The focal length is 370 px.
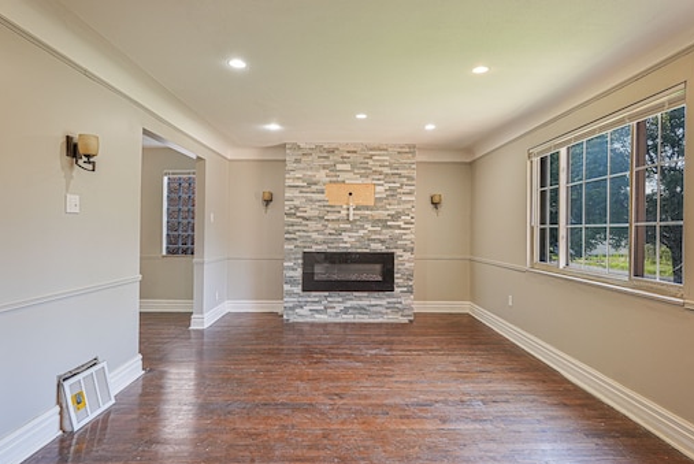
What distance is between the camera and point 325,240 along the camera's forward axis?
17.3 feet

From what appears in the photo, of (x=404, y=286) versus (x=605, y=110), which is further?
(x=404, y=286)

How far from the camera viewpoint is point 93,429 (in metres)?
2.39

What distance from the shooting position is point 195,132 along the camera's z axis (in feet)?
13.7

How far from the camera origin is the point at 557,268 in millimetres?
3518

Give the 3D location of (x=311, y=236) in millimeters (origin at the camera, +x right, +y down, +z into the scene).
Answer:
(-508, 52, 5268)

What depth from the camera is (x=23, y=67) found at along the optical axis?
202 centimetres

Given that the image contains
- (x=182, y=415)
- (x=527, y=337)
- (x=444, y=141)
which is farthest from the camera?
(x=444, y=141)

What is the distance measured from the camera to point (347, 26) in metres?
2.14

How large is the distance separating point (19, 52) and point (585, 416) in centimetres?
412

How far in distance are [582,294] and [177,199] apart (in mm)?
5358

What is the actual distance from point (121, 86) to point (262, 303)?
3.71 m

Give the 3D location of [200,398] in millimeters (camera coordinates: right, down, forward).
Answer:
(-1107, 1260, 2811)

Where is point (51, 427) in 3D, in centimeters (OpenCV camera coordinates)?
(-179, 118, 227)

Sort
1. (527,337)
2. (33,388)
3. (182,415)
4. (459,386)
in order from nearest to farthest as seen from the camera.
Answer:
(33,388), (182,415), (459,386), (527,337)

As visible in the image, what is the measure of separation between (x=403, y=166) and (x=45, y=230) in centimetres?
418

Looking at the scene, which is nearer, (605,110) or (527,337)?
(605,110)

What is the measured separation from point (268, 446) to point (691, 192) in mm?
2901

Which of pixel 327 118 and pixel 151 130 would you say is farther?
pixel 327 118

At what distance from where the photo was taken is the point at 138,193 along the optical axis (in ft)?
10.3

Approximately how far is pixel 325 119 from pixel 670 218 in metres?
3.11

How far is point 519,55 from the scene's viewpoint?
246 centimetres

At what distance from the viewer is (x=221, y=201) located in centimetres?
534
